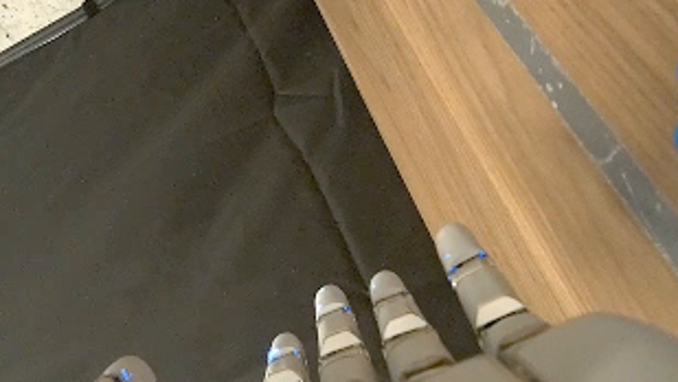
viewer distance to point x=161, y=91 - 68.2 centimetres.
distance from point x=161, y=91 to point x=152, y=167 - 12.6 centimetres.
nearer of point x=573, y=167 and point x=152, y=167 - Point x=573, y=167.
range offset point x=5, y=27 behind point x=496, y=64 - 57.8 centimetres.
point x=382, y=126 compared to point x=604, y=167, nearer - Point x=604, y=167.
distance point x=5, y=27 to point x=573, y=167 - 97.6 centimetres.
line length point x=382, y=126 to point x=604, y=167 - 32.7 centimetres.
